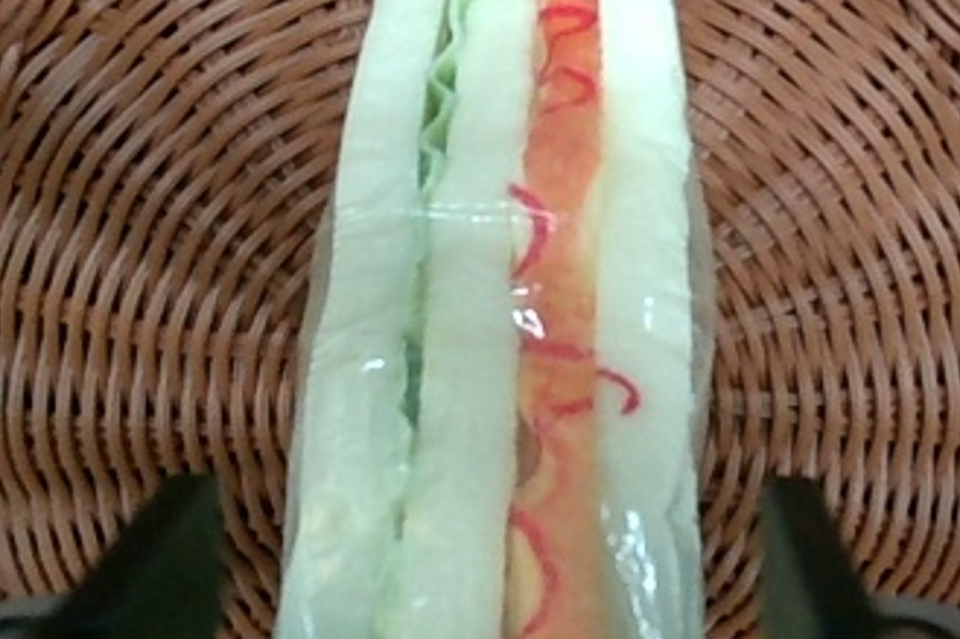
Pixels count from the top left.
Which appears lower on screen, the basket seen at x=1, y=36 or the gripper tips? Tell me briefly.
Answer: The gripper tips are lower in the 2D image.
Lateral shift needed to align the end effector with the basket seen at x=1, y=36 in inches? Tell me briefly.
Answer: Best guess: 4 in left.
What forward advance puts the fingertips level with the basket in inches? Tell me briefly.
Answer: Roughly 2 in ahead of the tips.
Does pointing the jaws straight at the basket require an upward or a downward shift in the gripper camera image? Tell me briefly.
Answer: Up in the wrist-cam view.
